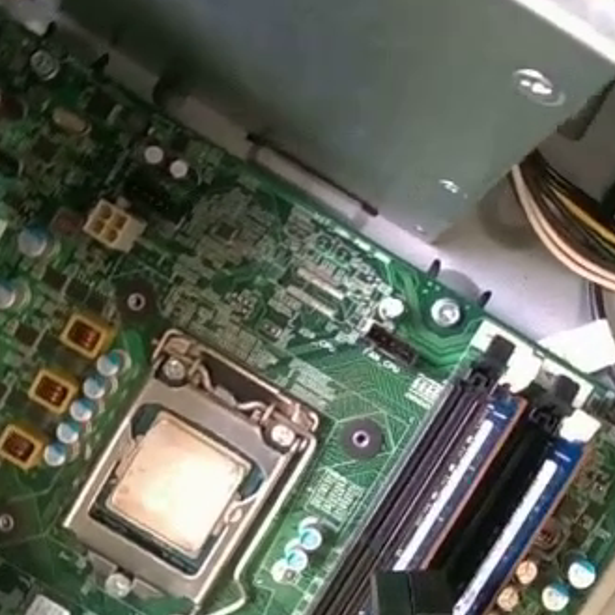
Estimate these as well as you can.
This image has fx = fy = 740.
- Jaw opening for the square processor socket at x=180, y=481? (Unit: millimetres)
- 31mm
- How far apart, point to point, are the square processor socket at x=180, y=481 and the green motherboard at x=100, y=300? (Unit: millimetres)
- 56mm
